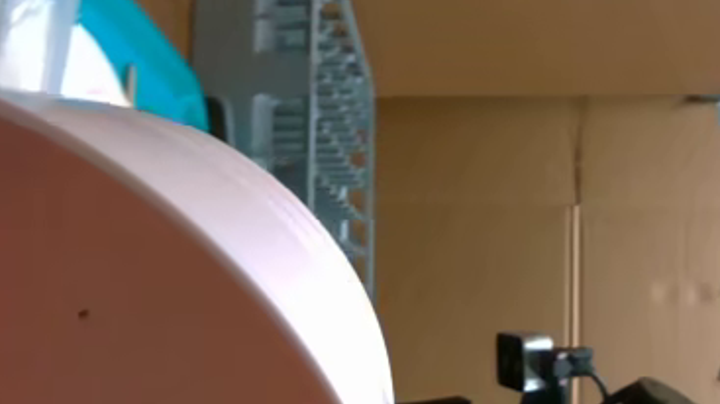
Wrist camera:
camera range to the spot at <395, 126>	46.7 inches
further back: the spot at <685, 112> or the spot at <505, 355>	the spot at <685, 112>
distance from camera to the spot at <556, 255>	43.6 inches
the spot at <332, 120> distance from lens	33.4 inches
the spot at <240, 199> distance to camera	3.4 inches
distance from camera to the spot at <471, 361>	43.0 inches
